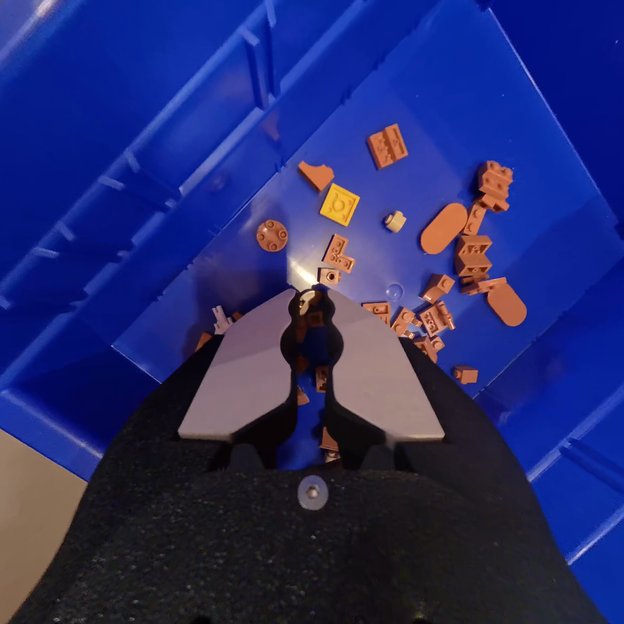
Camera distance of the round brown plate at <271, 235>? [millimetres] 136 mm.
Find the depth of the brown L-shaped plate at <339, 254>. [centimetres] 14.0 cm.
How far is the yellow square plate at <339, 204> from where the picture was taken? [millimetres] 137 mm.
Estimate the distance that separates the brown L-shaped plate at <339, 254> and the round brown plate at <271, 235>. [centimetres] 3.7 cm.
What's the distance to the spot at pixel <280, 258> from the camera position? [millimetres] 141 mm.
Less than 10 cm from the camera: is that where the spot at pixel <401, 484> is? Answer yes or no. Yes.
